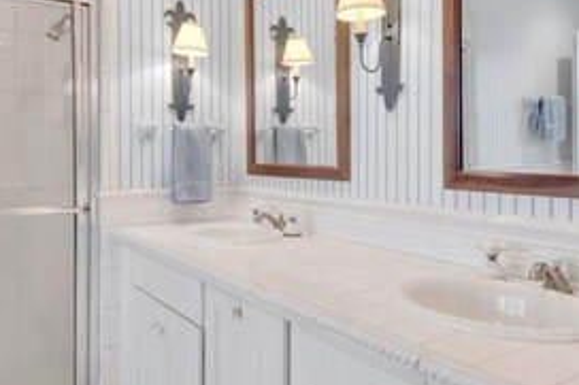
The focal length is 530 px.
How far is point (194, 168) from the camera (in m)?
2.297
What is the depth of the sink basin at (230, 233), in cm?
213.9
